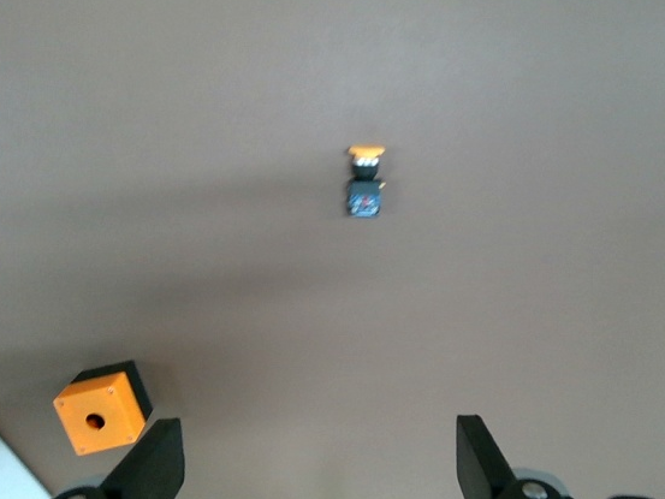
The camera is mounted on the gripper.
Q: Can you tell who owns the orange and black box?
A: No, I can't tell who owns it from the photo.
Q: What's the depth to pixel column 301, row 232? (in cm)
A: The depth is 55.7 cm.
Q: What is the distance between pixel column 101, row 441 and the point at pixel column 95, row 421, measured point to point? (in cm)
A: That's roughly 2.6 cm.
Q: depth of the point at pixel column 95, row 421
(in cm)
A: About 55.9 cm.
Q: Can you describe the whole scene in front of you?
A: You are looking at a mostly empty grey surface with soft shadows across its left side. A small toy-like object with an orange-yellow top and a blue lower part is in the upper middle, and an orange and black box with a round hole is at the lower left. Your two dark gripper fingers reach in from the bottom edge, and a pale patch shows in the bottom left corner.
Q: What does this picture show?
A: It shows a plain grey surface with a small blue, black and orange-yellow toy-like object, an orange and black box with a round hole, and your two dark gripper fingers at the bottom edge.
